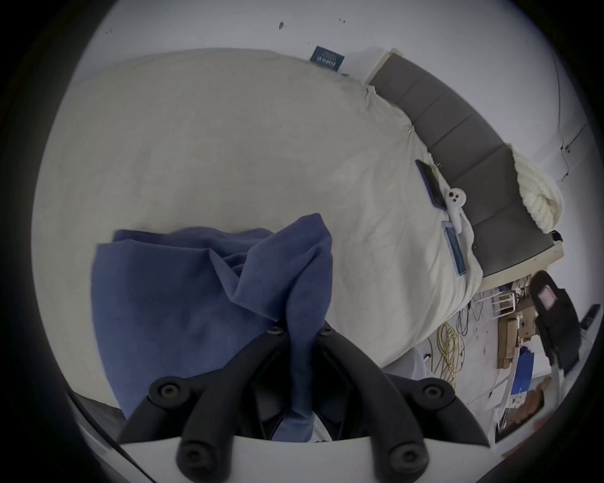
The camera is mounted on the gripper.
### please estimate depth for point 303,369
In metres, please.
0.078 metres from the camera.

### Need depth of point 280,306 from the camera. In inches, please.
4.3 inches.

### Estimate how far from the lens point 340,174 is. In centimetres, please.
Depth: 27.4 centimetres.

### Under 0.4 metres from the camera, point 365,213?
yes

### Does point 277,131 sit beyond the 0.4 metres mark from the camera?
no

